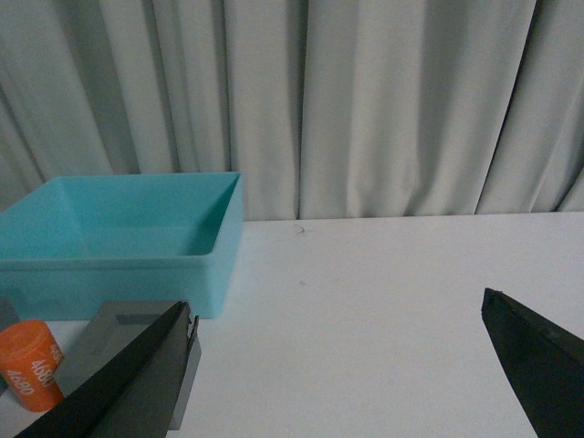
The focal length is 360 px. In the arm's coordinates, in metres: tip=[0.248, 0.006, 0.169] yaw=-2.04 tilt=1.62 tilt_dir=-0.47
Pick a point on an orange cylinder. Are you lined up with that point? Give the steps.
Orange cylinder: at (31, 355)
Going straight down, the gripper lands: below the image
Offset right in the image ≈ -0.248 m
Offset up in the image ≈ 0.152 m
Image right, in the arm's axes = (cos(yaw), sin(yaw)) = (cos(-2.04), sin(-2.04)) = (-0.452, -0.892)
Image up, in the arm's axes = (-sin(yaw), cos(yaw)) = (0.892, -0.452)
Move = offset right * image right + offset up * image up = -0.248 * (-0.452, -0.892) + 0.152 * (0.892, -0.452) = (0.248, 0.153) m
Target = tip + move = (0.248, 0.006) + (0.248, 0.153) = (0.496, 0.159) m
Distance to move = sqrt(0.248^2 + 0.153^2) = 0.291 m
Lined up (within 0.02 m)? 0.291 >= 0.02, so no
